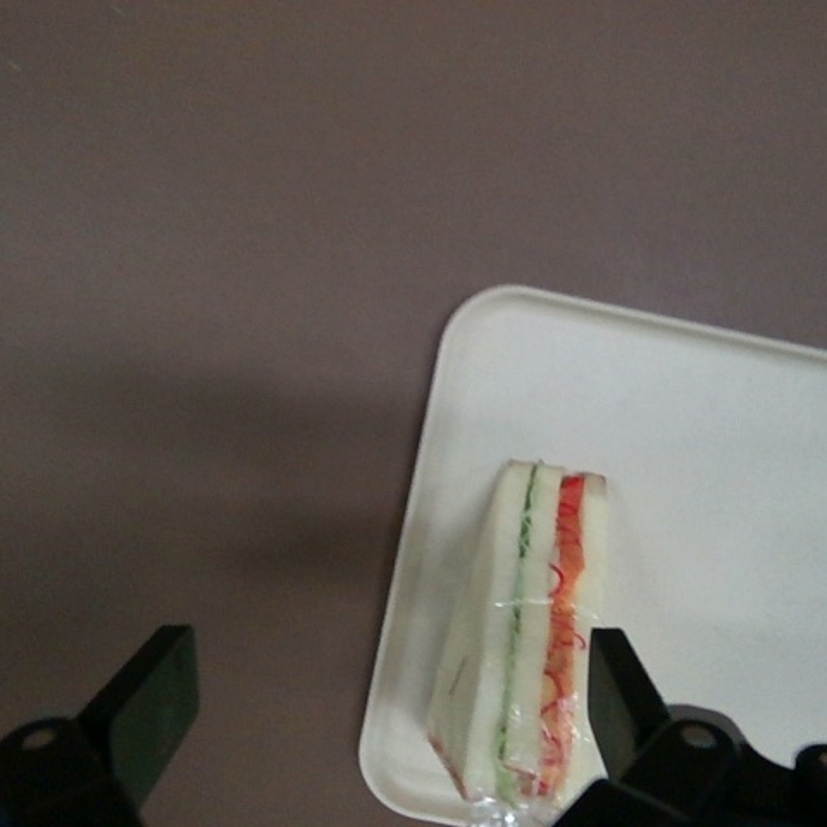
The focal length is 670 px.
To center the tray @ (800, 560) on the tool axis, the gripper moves 18.8 cm to the right and 4.3 cm down.
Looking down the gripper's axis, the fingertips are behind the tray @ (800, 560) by 15.9 cm.
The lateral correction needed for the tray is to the right.
